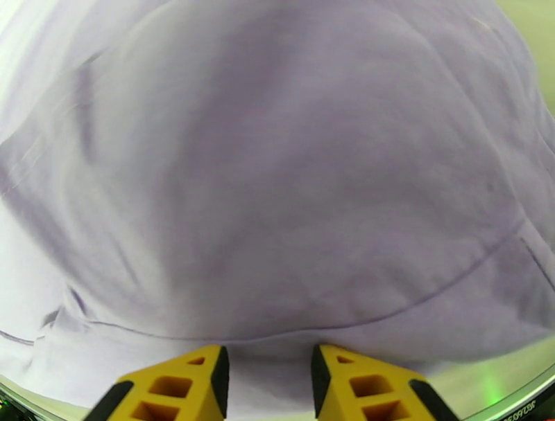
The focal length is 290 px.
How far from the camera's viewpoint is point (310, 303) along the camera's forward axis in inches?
3.44

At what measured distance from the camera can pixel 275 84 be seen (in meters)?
0.076

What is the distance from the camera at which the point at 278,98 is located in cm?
7.7

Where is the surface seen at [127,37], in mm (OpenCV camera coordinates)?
(-53, -63, 78)

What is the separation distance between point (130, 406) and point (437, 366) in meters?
0.103

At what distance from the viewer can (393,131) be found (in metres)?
0.074

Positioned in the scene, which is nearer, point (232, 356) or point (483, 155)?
point (483, 155)

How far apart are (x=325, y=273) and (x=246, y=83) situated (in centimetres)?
6.0

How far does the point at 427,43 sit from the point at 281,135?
5.4cm

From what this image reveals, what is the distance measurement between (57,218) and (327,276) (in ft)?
0.364

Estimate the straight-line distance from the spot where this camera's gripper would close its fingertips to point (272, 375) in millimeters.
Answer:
11

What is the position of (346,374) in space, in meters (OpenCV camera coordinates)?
(0.019, 0.043, 0.069)

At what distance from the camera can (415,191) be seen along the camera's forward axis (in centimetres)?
7.6

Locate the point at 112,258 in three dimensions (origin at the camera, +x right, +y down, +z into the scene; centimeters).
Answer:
(-6.2, 1.7, 9.6)

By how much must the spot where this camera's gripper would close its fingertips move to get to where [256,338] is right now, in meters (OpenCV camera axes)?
(-0.009, -0.007, 0.002)

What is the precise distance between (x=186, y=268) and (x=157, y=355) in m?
0.047

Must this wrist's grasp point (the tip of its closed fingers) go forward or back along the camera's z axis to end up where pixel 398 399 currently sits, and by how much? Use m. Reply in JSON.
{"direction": "back", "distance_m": 0.035}

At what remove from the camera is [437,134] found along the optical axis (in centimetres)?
7.1

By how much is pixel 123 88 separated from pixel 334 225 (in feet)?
0.271

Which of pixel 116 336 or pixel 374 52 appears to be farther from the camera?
pixel 116 336

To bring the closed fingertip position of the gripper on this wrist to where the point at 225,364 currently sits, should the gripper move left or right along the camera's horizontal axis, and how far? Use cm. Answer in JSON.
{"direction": "left", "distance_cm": 1.9}

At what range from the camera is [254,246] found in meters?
0.086

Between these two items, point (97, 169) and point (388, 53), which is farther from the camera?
point (97, 169)

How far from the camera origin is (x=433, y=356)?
8.5 centimetres

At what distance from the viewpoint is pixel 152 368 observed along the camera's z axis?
0.223 ft
